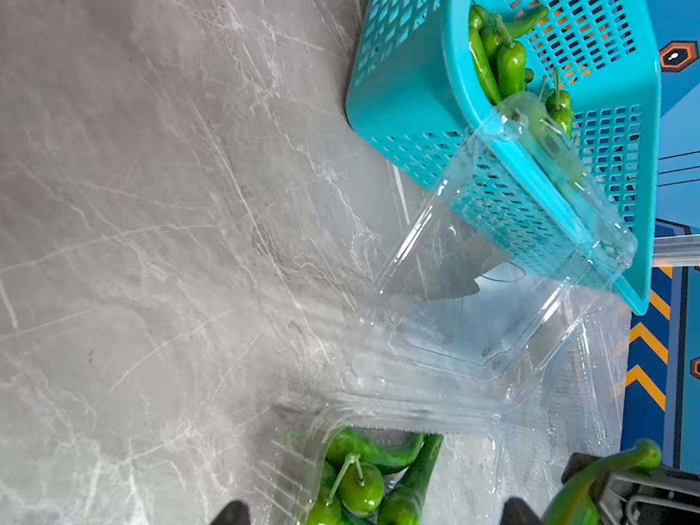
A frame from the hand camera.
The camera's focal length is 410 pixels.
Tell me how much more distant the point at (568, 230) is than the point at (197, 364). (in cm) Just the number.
3.6

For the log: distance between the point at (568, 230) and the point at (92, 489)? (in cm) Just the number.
25.0

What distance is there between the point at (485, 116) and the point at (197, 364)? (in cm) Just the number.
15.8

